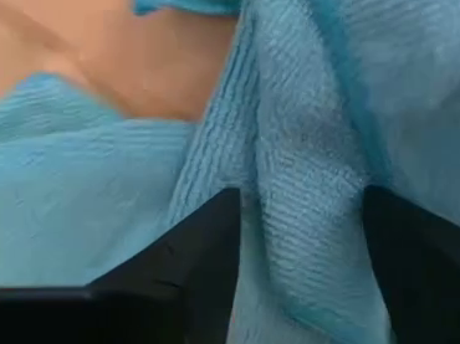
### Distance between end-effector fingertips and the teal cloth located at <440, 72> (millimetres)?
Looks like 47 millimetres.

